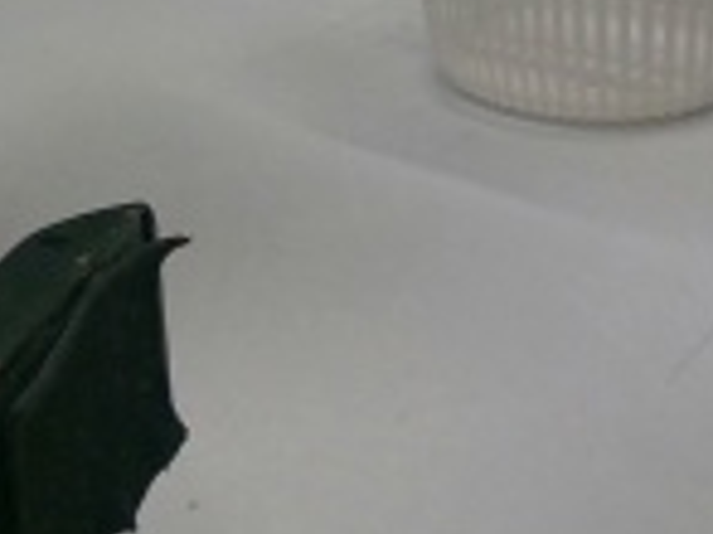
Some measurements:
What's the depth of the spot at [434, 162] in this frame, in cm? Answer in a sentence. It's 34.3 cm away.
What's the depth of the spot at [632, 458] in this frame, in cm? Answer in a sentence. It's 21.8 cm away.
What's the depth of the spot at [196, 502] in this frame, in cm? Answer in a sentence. It's 22.8 cm away.
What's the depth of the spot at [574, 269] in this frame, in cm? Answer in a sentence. It's 27.9 cm away.
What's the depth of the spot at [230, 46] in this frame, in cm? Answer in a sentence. It's 46.0 cm away.
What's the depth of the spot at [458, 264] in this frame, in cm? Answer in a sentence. It's 28.9 cm away.
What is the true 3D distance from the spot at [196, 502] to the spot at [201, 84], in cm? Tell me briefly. About 23.7 cm, straight-line.
